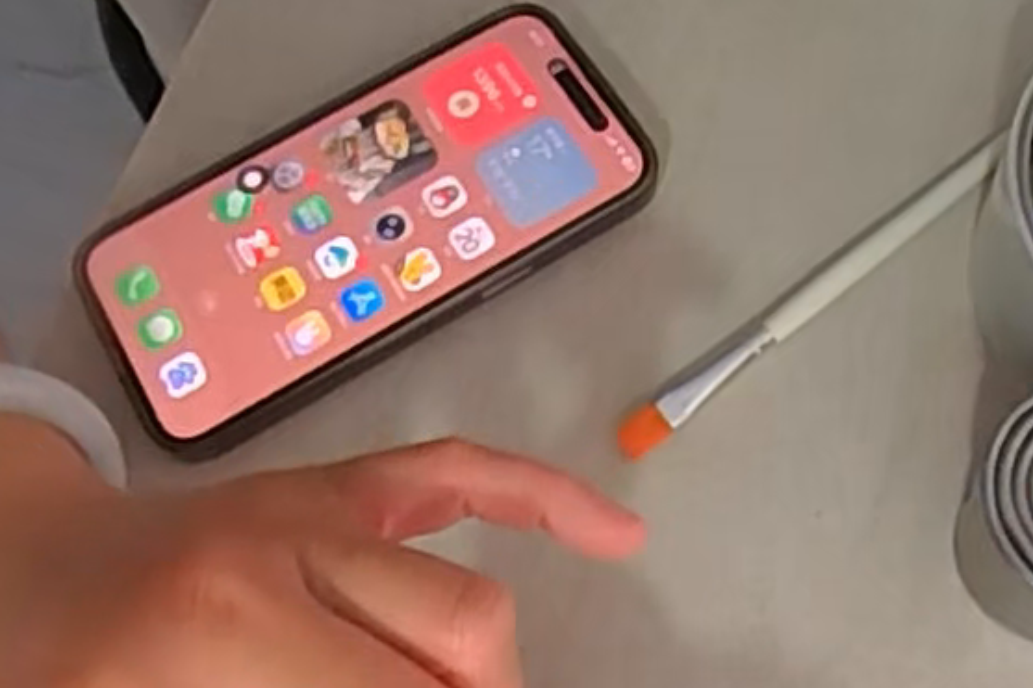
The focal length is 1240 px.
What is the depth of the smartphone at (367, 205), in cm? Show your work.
Opposite edges: (115, 372), (619, 91)
Physical span across the view ≈ 16.7 cm
Span in the image = √((619 − 115)² + (372 − 91)²) = 577 px
Distance = focal length × physical span / span in the image = 1240 × 16.7 / 577 = 35.9 cm
